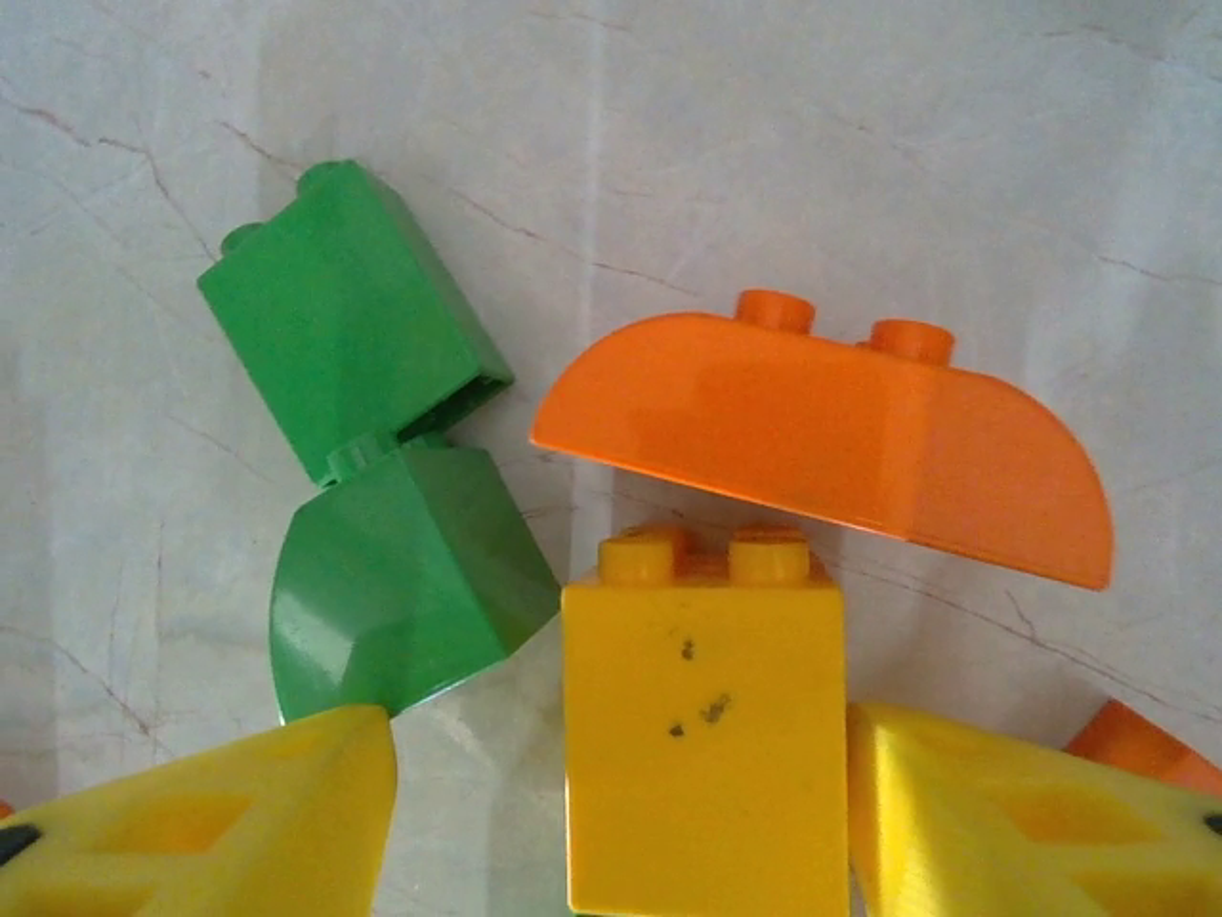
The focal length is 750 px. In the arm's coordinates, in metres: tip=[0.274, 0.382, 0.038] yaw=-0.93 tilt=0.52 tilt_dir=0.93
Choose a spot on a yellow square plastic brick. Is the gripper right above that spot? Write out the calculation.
Yellow square plastic brick: pixel (703, 736)
Where the gripper would land: (614, 744)
Offset right in the picture ~ 0.012 m
Offset up in the picture ~ 0.004 m
Picture right, in the arm's axes = (cos(yaw), sin(yaw)) = (cos(-0.93), sin(-0.93)) = (0.598, -0.802)
Picture up, in the arm's axes = (-sin(yaw), cos(yaw)) = (0.802, 0.598)
Move = offset right * picture right + offset up * picture up = 0.012 * (0.598, -0.802) + 0.004 * (0.802, 0.598) = (0.010, -0.007) m
Goal = tip + move = (0.274, 0.382) + (0.010, -0.007) = (0.284, 0.375) m
Length of the move = sqrt(0.010**2 + (-0.007)**2) = 0.012 m
Lined up (within 0.02 m)? 0.012 < 0.02, so yes
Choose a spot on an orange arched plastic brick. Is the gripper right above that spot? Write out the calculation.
Orange arched plastic brick: pixel (821, 449)
Where the gripper would land: (614, 744)
Offset right in the picture ~ 0.025 m
Offset up in the picture ~ 0.035 m
Picture right, in the arm's axes = (cos(yaw), sin(yaw)) = (cos(-0.93), sin(-0.93)) = (0.598, -0.802)
Picture up, in the arm's axes = (-sin(yaw), cos(yaw)) = (0.802, 0.598)
Move = offset right * picture right + offset up * picture up = 0.025 * (0.598, -0.802) + 0.035 * (0.802, 0.598) = (0.043, 0.001) m
Goal = tip + move = (0.274, 0.382) + (0.043, 0.001) = (0.317, 0.383) m
Length of the move = sqrt(0.043**2 + 0.001**2) = 0.043 m
Lined up (within 0.02 m)? 0.043 >= 0.02, so no
